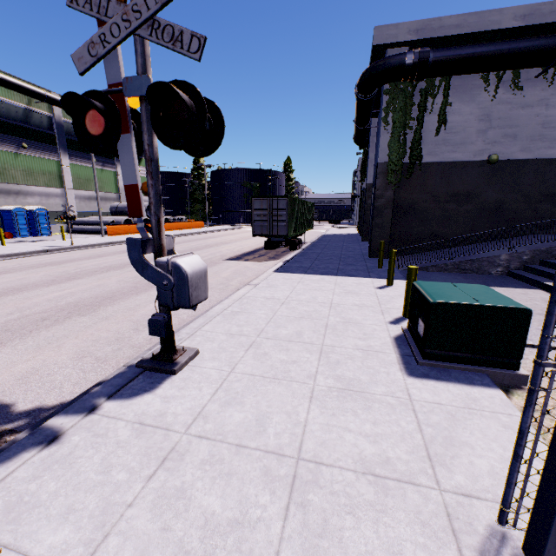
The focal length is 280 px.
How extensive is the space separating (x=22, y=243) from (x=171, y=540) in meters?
26.4

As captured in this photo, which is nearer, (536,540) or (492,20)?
(536,540)

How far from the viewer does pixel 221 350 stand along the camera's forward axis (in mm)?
4840

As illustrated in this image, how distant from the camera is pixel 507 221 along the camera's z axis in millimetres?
13820

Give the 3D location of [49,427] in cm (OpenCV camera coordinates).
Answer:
(-250, 164, 304)

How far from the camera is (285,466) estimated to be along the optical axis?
263 centimetres

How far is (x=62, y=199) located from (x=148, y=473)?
129 feet

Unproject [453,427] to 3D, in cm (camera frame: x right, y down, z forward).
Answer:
(198, 169, 313)

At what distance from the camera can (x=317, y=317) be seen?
6.43m

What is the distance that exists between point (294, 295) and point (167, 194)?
69333 millimetres

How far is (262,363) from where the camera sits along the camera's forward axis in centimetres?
443

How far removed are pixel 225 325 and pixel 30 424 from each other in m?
3.25

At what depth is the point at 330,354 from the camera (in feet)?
15.6

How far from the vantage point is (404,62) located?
477 inches

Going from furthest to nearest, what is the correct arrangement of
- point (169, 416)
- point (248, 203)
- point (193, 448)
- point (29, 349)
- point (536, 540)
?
1. point (248, 203)
2. point (29, 349)
3. point (169, 416)
4. point (193, 448)
5. point (536, 540)

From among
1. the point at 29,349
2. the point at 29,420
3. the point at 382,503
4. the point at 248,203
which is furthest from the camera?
the point at 248,203

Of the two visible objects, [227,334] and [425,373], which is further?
[227,334]

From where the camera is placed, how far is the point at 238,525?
2131 millimetres

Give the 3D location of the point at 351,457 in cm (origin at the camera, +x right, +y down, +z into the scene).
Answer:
(72, 176, 273)

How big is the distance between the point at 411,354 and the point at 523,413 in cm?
289

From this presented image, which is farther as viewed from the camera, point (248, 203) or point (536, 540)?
point (248, 203)

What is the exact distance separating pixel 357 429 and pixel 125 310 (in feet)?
22.2

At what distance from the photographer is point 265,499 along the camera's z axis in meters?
2.33
